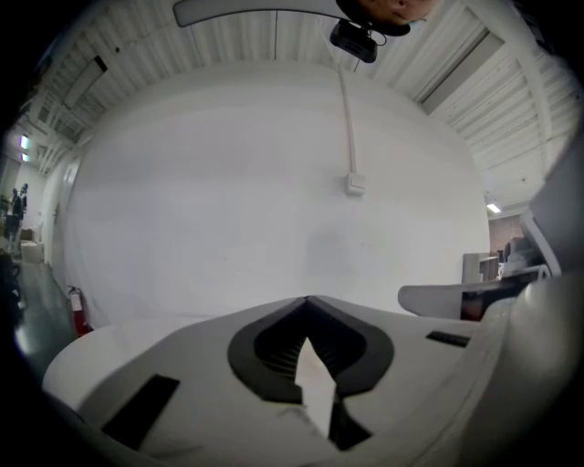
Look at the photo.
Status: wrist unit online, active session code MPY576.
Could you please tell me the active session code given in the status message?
MPY576
Depth reading at the small box located at column 356, row 183?
21.0 inches
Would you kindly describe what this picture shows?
A wide-angle view shows a pale robot or gripper body with a black-rimmed opening in front, facing a large white wall in an indoor space with a ribbed ceiling.
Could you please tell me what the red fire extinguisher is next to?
The white wall
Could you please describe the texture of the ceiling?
The ceiling has a ribbed, corrugated texture with parallel ridges.
